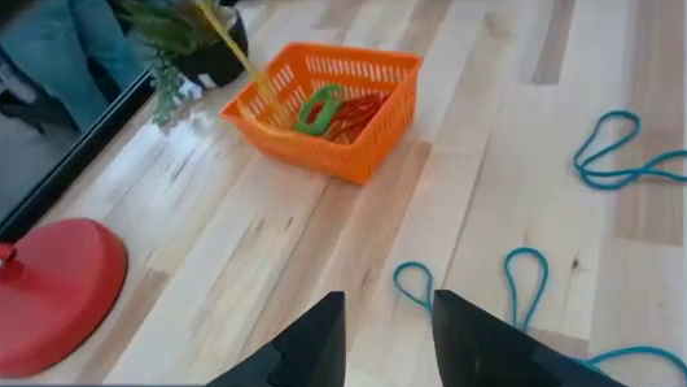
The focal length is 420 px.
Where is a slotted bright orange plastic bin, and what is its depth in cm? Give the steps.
Location: (313, 65)
Endpoints: (302, 165), (338, 45)
Size in the image = √((338 − 302)² + (165 − 45)²) = 125 px
Physical size ≈ 11.8 cm
Depth = focal length × physical size / size in the image = 420 × 11.8 / 125 = 39.6 cm
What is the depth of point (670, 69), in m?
0.336
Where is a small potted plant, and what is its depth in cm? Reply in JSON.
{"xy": [191, 52], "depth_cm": 46.0}
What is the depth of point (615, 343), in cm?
23.3
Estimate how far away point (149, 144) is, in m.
0.488
